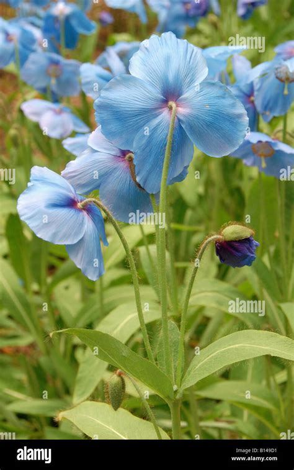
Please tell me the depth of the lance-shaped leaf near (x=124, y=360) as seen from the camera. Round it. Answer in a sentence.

The z-distance from the camera to the lance-shaped leaf near (x=124, y=360) is 0.61 metres.

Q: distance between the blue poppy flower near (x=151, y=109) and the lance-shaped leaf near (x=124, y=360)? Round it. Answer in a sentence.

As the crow flies, the blue poppy flower near (x=151, y=109) to the lance-shaped leaf near (x=124, y=360) is 0.16 metres.

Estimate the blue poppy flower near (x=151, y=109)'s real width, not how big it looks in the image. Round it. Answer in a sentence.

The blue poppy flower near (x=151, y=109) has a width of 0.09 metres.

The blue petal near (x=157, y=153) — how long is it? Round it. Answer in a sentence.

Judging from the image, the blue petal near (x=157, y=153) is about 0.05 metres long.

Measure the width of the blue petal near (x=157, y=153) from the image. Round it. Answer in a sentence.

In reality, the blue petal near (x=157, y=153) is 0.04 metres wide.

